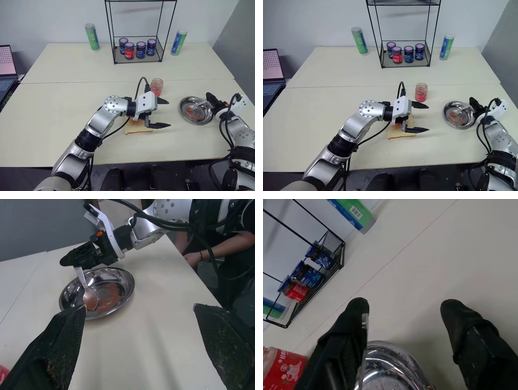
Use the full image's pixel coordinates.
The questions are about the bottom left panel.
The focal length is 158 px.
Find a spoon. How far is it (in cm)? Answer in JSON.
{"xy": [88, 290], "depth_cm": 30.0}
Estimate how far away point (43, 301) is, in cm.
33.2
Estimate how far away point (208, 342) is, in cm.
8.5
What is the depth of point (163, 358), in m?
0.192
